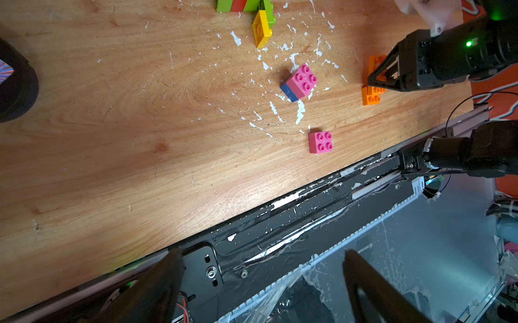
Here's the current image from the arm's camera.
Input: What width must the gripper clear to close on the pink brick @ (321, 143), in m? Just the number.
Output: 0.036
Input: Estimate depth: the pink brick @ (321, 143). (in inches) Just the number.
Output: 11.4
